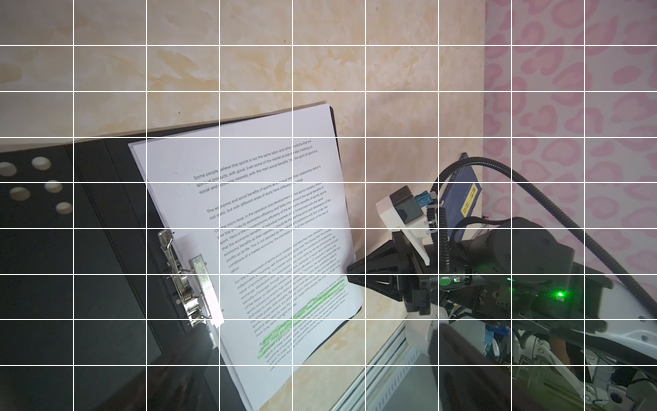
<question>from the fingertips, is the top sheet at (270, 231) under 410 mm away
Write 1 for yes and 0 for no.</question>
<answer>1</answer>
